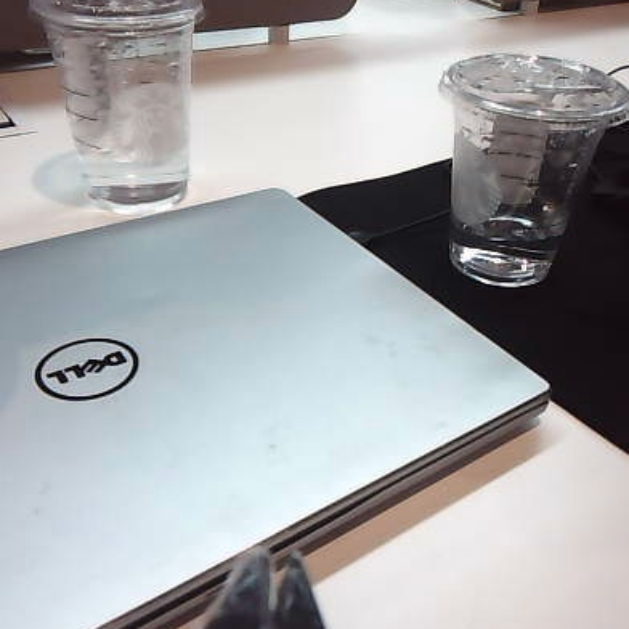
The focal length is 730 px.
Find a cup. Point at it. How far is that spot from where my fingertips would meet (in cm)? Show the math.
Where the fingertips would meet: at (276, 582), depth ≈ 9.5 cm
Cup: at (535, 116), depth ≈ 35.0 cm
Forward = object depth - fingertip depth = 35.0 - 9.5 = 25.5 cm
Right of the fingertips ≈ 9.9 cm
Down from the fingertips ≈ -12.2 cm
Straight-line distance = √(forward² + right² + down²) = √(25.5² + 9.9² + (-12.2)²) = 30.0 cm
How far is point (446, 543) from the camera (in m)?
0.27
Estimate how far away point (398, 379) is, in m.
0.31
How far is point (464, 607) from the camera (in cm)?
24.7
